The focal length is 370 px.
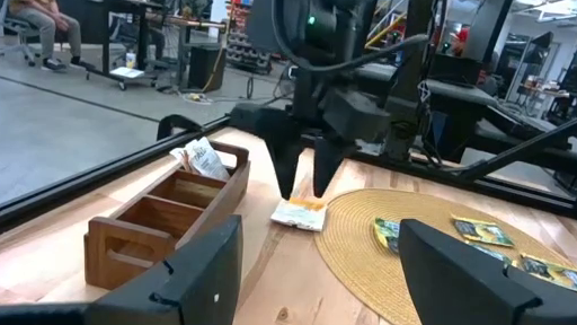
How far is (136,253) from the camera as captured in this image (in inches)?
13.91

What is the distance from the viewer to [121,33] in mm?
4026

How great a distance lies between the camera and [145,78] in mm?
4104

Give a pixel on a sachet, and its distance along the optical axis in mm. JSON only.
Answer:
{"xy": [299, 216], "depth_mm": 522}

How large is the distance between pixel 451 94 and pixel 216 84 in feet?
11.559

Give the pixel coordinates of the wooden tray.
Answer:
(159, 221)

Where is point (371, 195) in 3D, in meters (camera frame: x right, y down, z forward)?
(0.144, 0.058, 0.635)

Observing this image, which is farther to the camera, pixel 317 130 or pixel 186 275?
pixel 317 130

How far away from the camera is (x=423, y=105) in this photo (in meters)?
0.712

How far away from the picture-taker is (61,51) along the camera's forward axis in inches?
159.04

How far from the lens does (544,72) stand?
4.064m

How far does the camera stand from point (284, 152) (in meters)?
0.403

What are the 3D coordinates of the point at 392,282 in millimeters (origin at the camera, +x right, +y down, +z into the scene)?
(123, 142, 426)

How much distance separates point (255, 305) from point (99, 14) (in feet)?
14.734

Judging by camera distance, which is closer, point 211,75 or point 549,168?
point 549,168

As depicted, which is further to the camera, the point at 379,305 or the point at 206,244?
the point at 379,305

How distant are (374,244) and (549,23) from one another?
480.7 centimetres

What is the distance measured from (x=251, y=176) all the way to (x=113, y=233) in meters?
0.313

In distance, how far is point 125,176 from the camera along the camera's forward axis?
22.53 inches
